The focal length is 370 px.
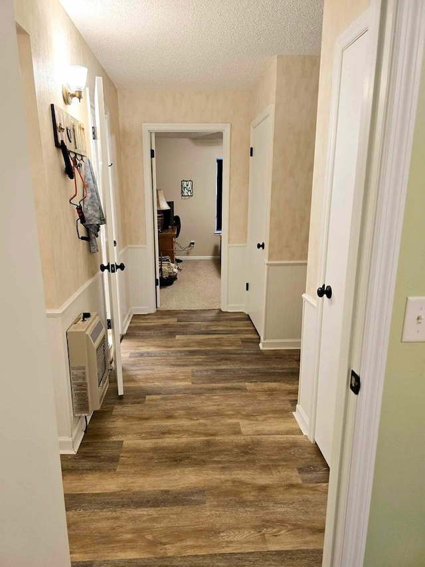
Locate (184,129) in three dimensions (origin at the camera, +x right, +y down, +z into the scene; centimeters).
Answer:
(-31, -169, 402)

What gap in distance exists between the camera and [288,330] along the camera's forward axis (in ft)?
11.6

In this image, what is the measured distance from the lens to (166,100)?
3939 mm

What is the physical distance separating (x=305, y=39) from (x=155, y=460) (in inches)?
118

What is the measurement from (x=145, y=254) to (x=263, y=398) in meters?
2.31

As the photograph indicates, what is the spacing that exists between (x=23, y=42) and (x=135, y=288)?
118 inches

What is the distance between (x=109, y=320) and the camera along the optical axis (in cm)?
318

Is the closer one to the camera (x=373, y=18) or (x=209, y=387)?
(x=373, y=18)

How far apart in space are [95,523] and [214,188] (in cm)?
669

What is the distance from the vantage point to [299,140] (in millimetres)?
3160

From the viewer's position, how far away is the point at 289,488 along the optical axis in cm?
188

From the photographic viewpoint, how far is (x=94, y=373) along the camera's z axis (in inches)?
87.1

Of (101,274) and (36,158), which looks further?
(101,274)

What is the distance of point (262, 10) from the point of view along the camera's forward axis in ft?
7.26

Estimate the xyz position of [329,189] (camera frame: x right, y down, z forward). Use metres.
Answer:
(0.61, -0.49, 1.92)

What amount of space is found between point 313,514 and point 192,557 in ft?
1.98

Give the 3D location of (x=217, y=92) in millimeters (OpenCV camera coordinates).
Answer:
(54, -2056, 3945)

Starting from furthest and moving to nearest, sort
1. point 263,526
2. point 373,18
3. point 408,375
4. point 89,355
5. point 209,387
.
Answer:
1. point 209,387
2. point 89,355
3. point 263,526
4. point 408,375
5. point 373,18

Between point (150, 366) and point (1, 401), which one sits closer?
point (1, 401)

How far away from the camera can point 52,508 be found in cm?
109

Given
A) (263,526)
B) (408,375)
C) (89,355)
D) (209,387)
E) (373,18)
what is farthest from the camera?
(209,387)

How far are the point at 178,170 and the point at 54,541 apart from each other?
278 inches

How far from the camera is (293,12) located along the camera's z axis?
2244 mm
